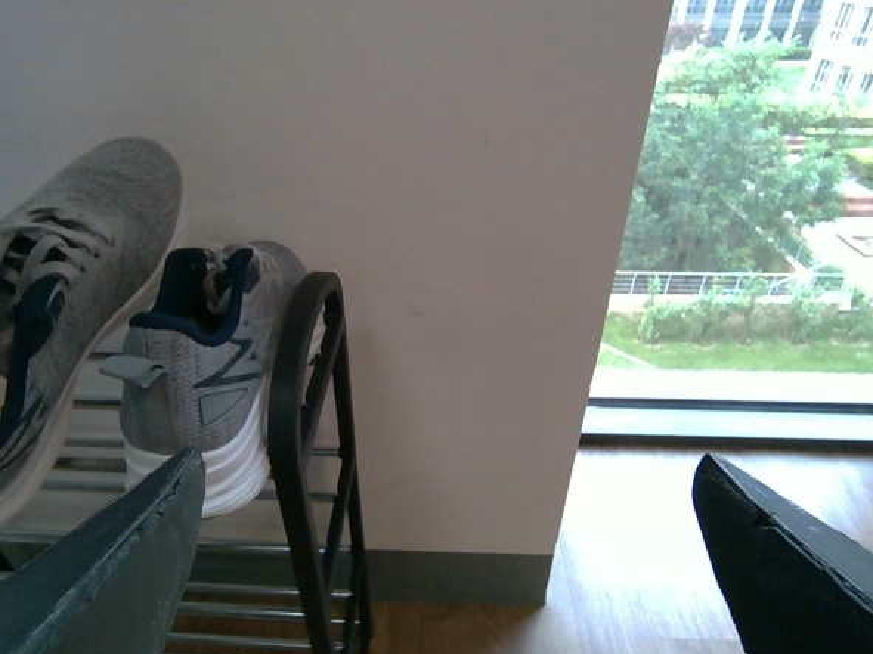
If I'm looking through this camera, how far away is the rack @ [305, 564]? (in cm) Number only.
33.4

If I'm looking through this camera, how far away is the sneaker @ [19, 313]? (in cm) Number only.
28.3

For alignment with the rack @ [305, 564], how should the TCP move across and up or down in its own frame? (in cm) Number only. Positive means right and down.
(-6.4, +21.0)

The gripper needs to line up with the sneaker @ [19, 313]; what side-to-side move does that take? (in cm) Number only. Use signs: + is right.
-19.4

